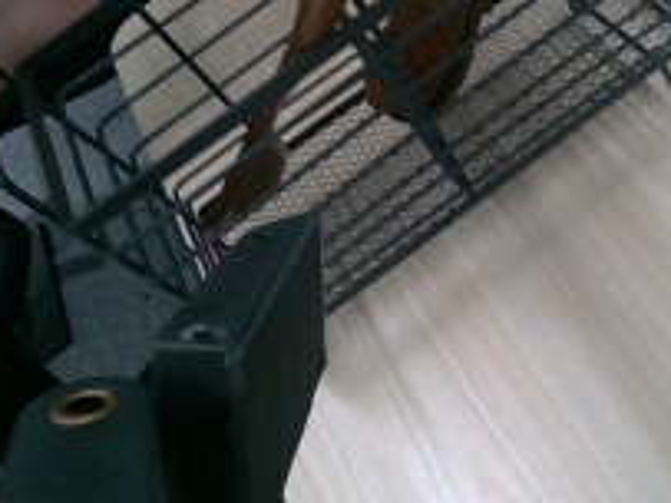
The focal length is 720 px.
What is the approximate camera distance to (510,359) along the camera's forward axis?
26.2 centimetres

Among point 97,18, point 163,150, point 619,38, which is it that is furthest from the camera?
point 163,150

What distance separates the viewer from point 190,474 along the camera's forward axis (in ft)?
0.246

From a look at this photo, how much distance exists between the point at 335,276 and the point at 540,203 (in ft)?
0.297

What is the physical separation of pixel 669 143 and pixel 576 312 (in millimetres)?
78

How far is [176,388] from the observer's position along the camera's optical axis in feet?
0.237

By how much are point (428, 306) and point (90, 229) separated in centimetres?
13.7

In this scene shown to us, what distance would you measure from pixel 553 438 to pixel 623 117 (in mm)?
132

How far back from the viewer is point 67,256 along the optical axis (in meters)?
1.391

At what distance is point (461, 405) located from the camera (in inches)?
10.40

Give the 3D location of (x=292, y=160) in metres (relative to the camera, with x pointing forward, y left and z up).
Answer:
(0.351, 0.019, 0.044)

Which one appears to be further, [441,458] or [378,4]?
[441,458]

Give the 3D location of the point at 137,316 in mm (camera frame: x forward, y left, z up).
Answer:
(1253, 317, -104)

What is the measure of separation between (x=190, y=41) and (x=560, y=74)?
22.4 centimetres

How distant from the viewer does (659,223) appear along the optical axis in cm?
25.5

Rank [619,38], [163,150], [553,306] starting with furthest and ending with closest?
[163,150] → [619,38] → [553,306]

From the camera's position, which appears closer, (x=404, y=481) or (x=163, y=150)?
(x=404, y=481)

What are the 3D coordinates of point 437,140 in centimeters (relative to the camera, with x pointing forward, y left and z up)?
(25.2, -3.7, 3.9)

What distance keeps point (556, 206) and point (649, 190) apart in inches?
1.43

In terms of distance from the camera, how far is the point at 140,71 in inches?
17.15

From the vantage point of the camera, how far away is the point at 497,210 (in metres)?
0.290

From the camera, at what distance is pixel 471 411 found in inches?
10.28

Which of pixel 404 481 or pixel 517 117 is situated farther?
pixel 517 117
